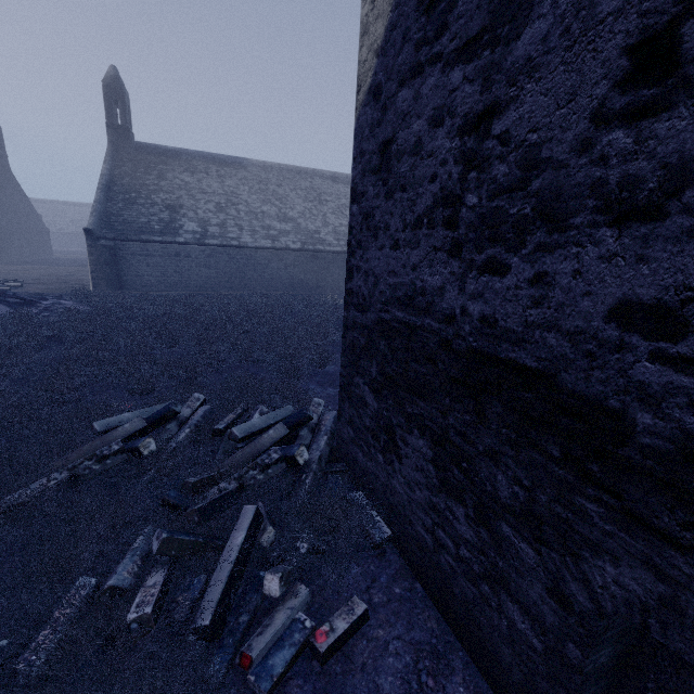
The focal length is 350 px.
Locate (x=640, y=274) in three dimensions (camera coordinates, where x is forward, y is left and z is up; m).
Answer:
(1.48, -1.25, 0.31)

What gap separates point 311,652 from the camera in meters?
2.67

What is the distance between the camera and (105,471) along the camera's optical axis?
424 centimetres

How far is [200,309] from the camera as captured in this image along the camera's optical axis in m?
14.1

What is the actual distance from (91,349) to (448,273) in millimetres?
8748

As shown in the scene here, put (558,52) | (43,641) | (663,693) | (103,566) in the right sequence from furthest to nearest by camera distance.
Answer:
(103,566)
(43,641)
(663,693)
(558,52)

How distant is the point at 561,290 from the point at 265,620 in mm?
3329

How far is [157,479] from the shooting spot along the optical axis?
4.09 metres

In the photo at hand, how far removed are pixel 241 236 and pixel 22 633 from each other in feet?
71.7

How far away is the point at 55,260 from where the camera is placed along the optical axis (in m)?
36.9

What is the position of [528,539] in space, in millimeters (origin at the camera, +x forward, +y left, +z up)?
(2117, -1108, -1174)

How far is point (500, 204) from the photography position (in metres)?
2.12

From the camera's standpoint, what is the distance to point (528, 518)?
2.11 metres

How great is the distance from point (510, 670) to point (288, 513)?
7.58 feet

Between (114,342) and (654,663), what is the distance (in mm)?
11058

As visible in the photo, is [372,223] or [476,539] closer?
[476,539]

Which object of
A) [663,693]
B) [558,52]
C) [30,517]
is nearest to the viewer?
[558,52]

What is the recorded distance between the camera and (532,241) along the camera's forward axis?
1.92m

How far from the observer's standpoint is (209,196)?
894 inches

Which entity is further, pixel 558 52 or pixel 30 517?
pixel 30 517

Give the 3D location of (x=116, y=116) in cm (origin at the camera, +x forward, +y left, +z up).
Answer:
(2291, 1521, 1521)

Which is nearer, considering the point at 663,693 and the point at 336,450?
the point at 663,693

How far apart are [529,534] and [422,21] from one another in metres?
3.80
